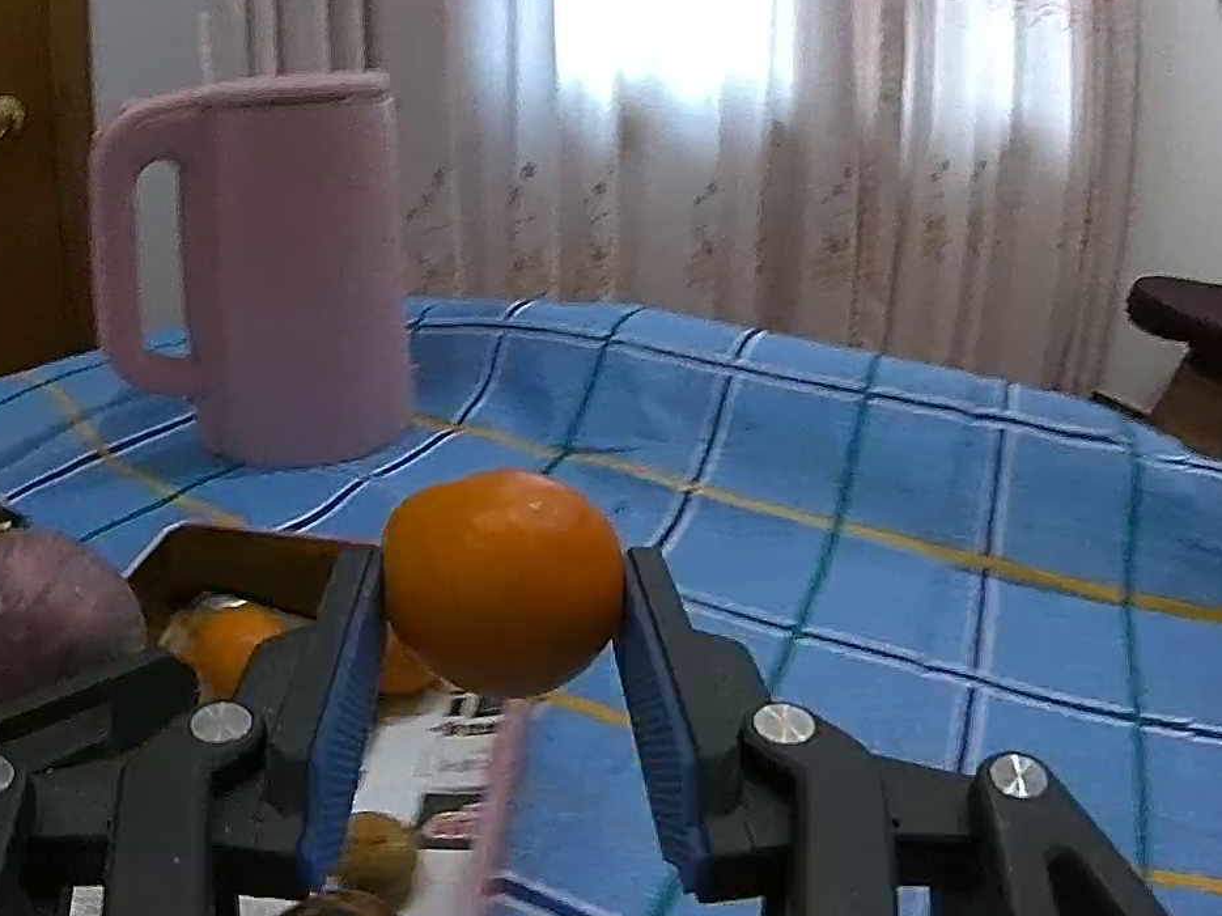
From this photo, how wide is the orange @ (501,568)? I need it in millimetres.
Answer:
33 mm
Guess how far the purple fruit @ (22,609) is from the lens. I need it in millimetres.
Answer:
120 mm
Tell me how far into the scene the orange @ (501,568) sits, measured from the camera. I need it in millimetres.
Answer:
104 mm
